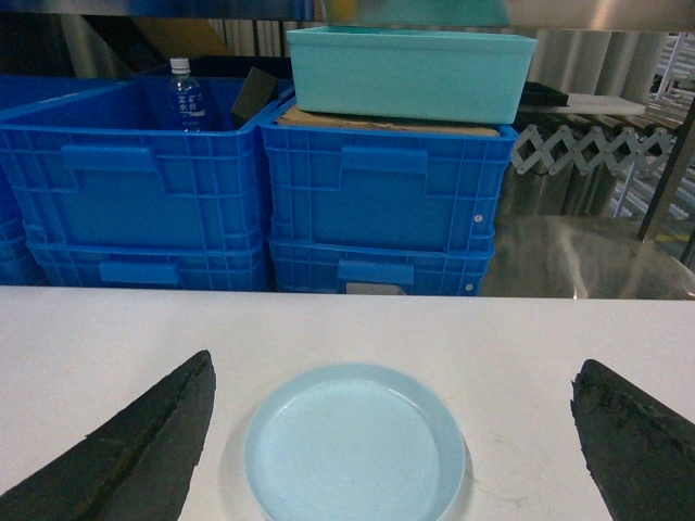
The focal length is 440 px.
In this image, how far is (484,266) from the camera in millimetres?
607

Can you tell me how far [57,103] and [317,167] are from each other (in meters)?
0.405

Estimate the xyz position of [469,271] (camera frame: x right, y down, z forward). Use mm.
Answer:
(161, 2, 612)

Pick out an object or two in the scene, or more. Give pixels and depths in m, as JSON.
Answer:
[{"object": "blue tray", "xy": [353, 445], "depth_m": 0.383}]

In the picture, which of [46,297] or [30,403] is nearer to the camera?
[30,403]

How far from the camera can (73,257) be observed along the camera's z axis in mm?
586

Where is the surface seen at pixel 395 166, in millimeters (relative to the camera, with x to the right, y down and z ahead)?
(50, -127, 530)

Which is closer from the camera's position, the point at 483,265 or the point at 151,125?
the point at 483,265

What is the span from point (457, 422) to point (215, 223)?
0.373 m

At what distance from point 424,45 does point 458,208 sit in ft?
0.682

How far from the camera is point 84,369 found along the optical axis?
18.02 inches

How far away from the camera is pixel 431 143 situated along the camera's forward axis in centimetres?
52.6

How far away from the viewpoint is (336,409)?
16.44 inches

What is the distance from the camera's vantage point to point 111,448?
0.068m

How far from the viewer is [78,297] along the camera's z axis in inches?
22.25

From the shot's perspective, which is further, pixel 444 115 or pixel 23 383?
pixel 444 115

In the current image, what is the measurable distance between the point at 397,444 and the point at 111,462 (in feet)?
1.157

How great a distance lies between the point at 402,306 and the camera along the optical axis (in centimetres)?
56.9
